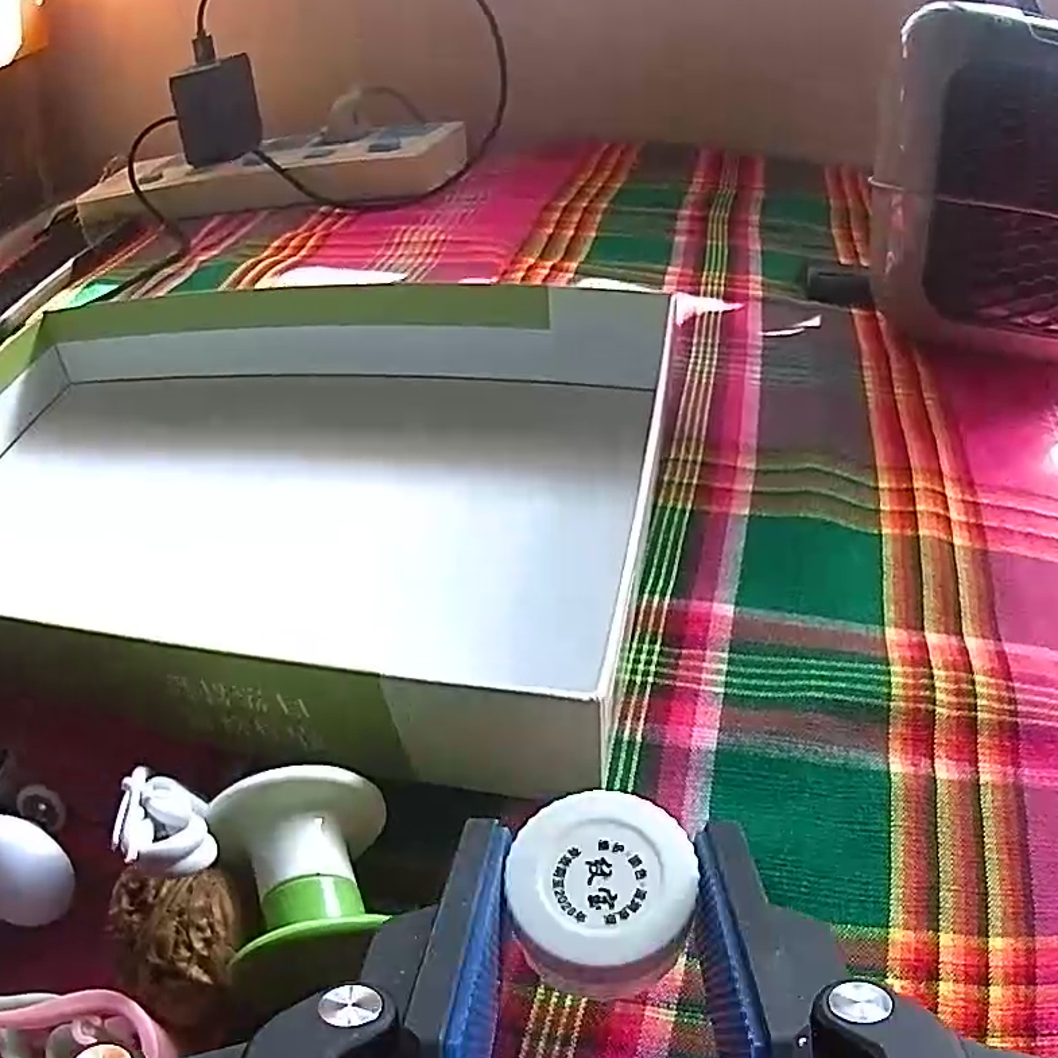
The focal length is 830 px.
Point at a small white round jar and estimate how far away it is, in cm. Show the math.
Location: (600, 891)
Edges: (574, 992), (623, 793)
Span in the image = sqrt((623 - 574)**2 + (992 - 793)**2) = 205 px
Physical span ~ 2.8 cm
Distance from the camera = focal length * physical span / span in the image = 830 * 2.8 / 205 = 11.3 cm
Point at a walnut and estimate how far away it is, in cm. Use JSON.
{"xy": [173, 937], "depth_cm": 11.7}
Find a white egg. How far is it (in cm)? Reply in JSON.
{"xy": [16, 869], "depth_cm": 12.6}
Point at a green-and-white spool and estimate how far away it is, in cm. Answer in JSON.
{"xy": [302, 865], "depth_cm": 12.1}
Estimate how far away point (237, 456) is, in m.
0.24
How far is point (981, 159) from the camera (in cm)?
21.9
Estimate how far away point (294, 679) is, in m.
0.14
